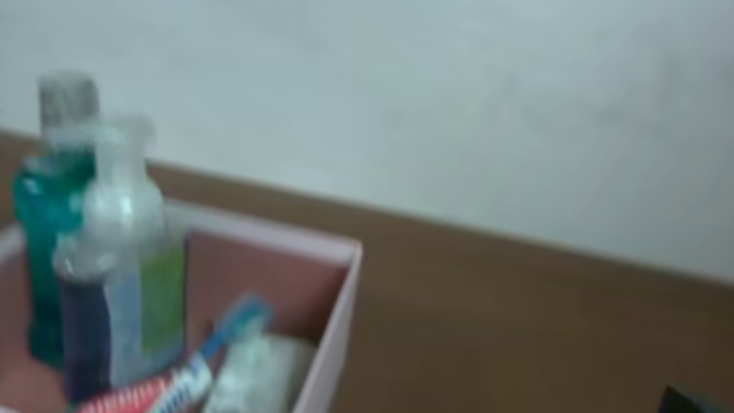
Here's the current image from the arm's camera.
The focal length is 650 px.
(1) how far away is the spot at pixel (641, 130) from the spot at pixel (602, 189)
In centimetres, please.
Solution: About 6.5 centimeters, straight-line.
(2) Estimate the camera's range to the spot at pixel (641, 130). In centimetres, please.
Solution: I'd say 59.5 centimeters.
(3) i need the depth for the spot at pixel (227, 141)
In centimetres, please.
Solution: Its depth is about 66.8 centimeters.
